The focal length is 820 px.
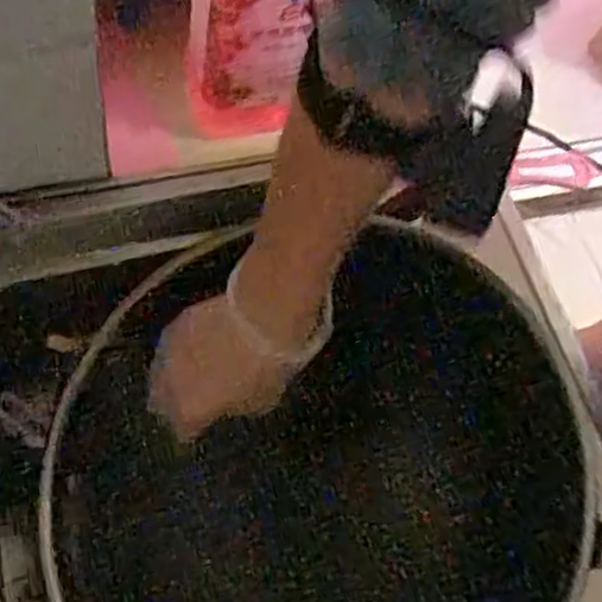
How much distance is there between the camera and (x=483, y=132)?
15.50 inches

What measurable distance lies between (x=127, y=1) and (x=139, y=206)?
145mm

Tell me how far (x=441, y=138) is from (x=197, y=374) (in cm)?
22.9

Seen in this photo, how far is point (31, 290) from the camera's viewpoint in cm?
56.7

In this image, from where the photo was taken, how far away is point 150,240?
586 mm

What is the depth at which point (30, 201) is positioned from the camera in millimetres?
543

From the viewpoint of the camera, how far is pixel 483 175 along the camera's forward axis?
0.404 metres

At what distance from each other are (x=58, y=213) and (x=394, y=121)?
0.262 m

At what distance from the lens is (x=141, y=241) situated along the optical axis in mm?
584

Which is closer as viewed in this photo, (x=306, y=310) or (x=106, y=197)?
(x=306, y=310)

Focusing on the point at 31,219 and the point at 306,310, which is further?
the point at 31,219

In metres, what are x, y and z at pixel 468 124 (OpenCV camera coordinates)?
(0.073, -0.082, 0.392)

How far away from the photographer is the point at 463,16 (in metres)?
0.356

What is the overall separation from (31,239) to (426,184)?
28.1cm

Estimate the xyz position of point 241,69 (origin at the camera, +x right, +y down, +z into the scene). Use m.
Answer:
(-0.039, -0.151, 0.525)

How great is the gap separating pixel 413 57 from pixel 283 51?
0.551 ft

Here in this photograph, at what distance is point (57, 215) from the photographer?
54.9 cm

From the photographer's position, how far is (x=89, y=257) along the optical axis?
575 millimetres

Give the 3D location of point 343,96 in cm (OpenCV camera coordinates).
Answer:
(1.8, -9.4, 38.1)

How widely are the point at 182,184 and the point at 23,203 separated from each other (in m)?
0.113
